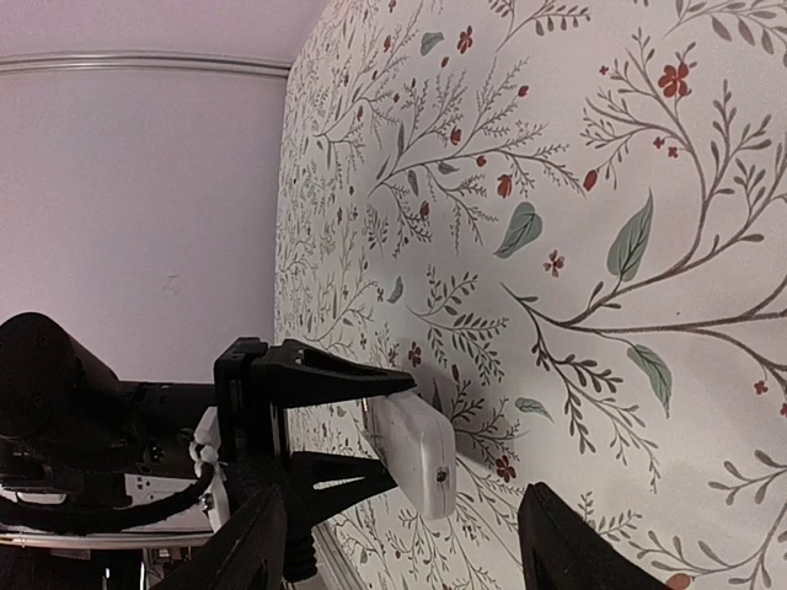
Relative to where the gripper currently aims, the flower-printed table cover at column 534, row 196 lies 60 mm to the right and 53 mm up.
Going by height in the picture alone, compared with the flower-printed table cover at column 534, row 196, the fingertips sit lower.
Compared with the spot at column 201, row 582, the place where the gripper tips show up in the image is higher.
